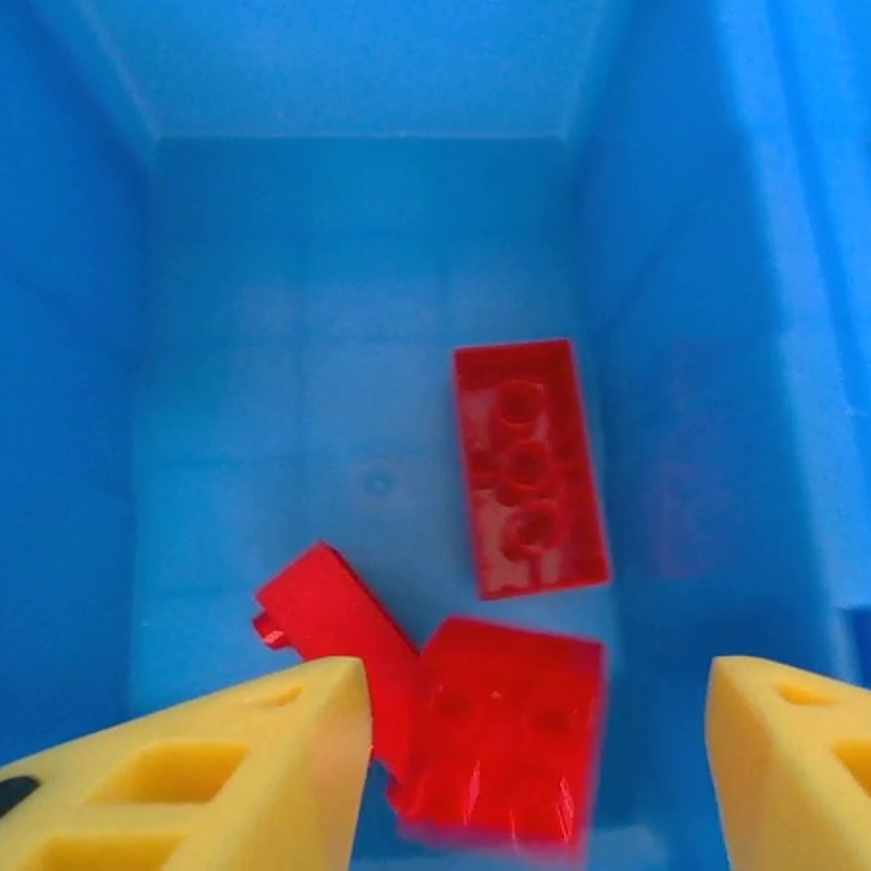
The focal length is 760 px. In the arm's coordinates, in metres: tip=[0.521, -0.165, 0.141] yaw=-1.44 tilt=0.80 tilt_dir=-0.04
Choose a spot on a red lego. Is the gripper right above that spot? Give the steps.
Red lego: at (536, 524)
Spot straight below the gripper: (480, 687)
Gap right in the image ≈ 0.016 m
Gap up in the image ≈ 0.039 m
Image right, in the arm's axes = (cos(yaw), sin(yaw)) = (cos(-1.44), sin(-1.44)) = (0.130, -0.991)
Image up, in the arm's axes = (-sin(yaw), cos(yaw)) = (0.991, 0.130)
Move = gap right × image right + gap up × image up = 0.016 × (0.130, -0.991) + 0.039 × (0.991, 0.130) = (0.041, -0.011) m
New position = tip + move = (0.521, -0.165) + (0.041, -0.011) = (0.562, -0.176) m
Distance to move = √(0.041² + (-0.011)²) = 0.042 m
Lined up (within 0.02 m)? 0.042 ≥ 0.02, so no
